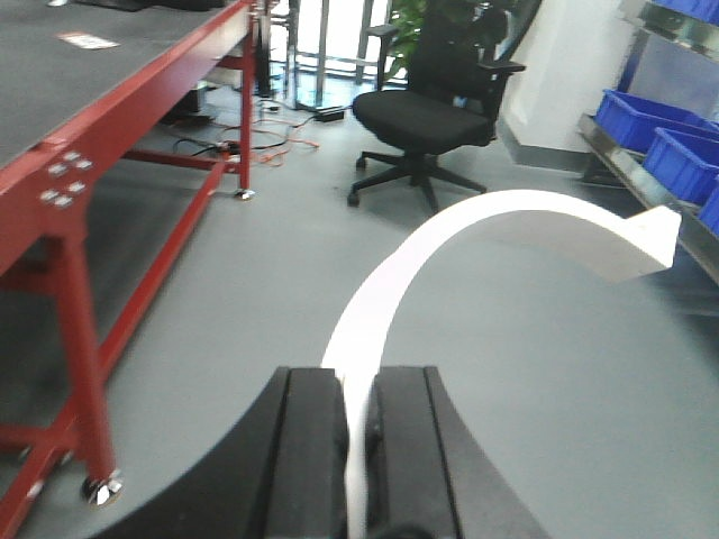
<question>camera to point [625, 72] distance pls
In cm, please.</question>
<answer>257.5 cm</answer>
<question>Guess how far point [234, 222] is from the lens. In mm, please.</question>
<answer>2096 mm</answer>
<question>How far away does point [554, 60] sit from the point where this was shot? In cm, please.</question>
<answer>263.8 cm</answer>
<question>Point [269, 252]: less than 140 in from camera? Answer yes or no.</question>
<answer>yes</answer>
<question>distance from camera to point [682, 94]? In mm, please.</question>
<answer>2671 mm</answer>
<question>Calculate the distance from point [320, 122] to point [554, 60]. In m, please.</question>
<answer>1.213 m</answer>
